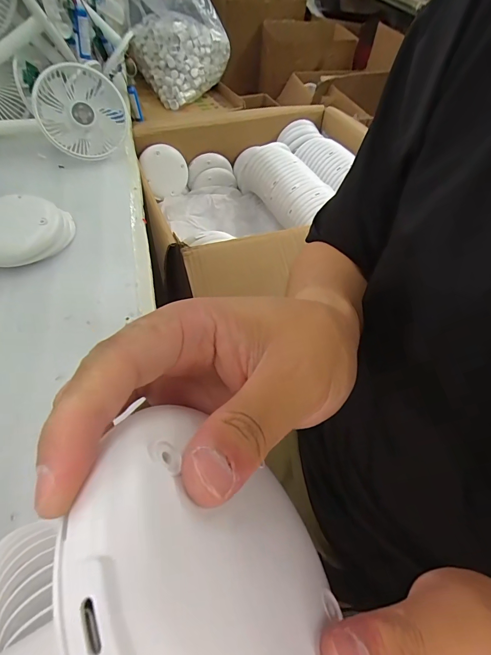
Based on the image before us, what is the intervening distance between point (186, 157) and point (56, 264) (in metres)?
0.482

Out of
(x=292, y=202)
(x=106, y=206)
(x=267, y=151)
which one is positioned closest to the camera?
(x=106, y=206)

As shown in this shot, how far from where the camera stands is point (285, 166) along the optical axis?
2.252 ft

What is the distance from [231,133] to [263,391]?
78.4cm

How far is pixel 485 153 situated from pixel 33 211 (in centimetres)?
44.4

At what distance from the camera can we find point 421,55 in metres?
0.207

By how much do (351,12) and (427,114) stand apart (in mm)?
2471

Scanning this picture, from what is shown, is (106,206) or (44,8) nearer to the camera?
(106,206)

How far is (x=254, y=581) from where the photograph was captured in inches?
3.75

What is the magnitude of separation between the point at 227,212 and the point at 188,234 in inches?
4.31

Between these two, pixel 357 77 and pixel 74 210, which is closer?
pixel 74 210

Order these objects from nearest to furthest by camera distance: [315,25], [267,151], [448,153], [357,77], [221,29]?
1. [448,153]
2. [267,151]
3. [221,29]
4. [357,77]
5. [315,25]

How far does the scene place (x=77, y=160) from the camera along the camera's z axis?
21.26 inches

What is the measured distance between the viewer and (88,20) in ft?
2.047

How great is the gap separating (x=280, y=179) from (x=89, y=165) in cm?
34.0

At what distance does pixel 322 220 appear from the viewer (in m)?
0.355

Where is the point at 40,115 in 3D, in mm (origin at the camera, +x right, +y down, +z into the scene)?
(-313, -324, 529)

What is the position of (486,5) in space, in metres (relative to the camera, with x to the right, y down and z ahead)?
(0.121, -0.162, 0.174)

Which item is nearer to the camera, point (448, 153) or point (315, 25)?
point (448, 153)

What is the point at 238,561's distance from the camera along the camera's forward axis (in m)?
0.095

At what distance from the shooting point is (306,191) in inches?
24.58

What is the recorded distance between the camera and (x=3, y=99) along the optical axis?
1.896 feet

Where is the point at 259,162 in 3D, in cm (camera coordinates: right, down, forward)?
(2.9, -33.7, 70.6)
